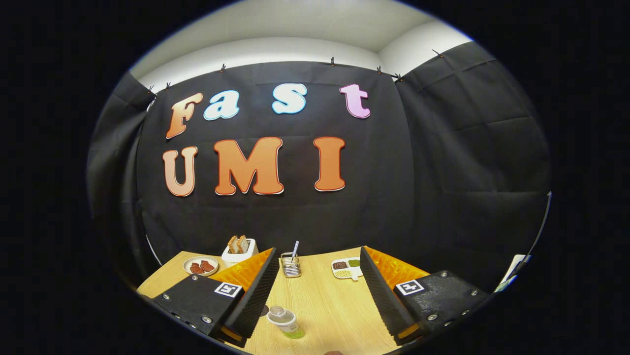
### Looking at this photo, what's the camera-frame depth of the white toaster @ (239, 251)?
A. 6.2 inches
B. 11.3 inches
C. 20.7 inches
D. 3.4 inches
C

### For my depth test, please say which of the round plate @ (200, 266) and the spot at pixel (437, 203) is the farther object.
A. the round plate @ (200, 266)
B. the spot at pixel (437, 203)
B

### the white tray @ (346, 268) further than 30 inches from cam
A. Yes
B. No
B

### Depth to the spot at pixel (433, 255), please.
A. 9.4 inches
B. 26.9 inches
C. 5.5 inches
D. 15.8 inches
B

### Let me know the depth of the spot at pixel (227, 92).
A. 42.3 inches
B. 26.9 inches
B

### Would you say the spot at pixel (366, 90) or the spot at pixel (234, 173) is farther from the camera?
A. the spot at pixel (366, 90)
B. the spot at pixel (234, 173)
A

